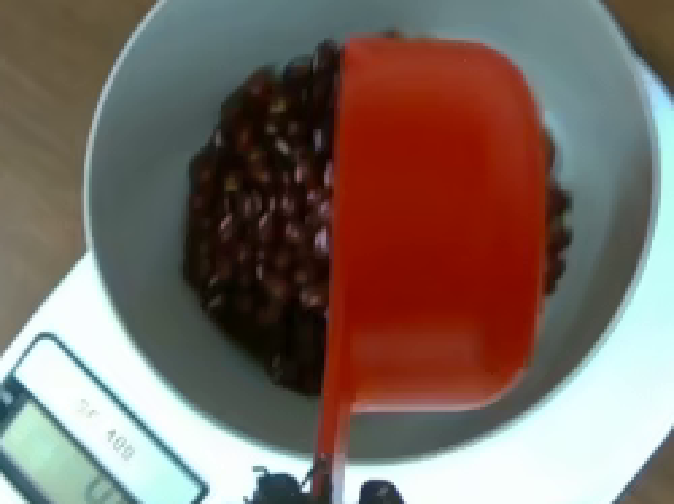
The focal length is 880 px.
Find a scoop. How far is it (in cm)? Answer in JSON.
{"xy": [438, 128], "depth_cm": 12.9}
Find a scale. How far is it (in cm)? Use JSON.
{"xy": [90, 478], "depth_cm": 24.6}
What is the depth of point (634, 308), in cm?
21.1
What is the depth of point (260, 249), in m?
0.21
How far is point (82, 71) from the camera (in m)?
0.29
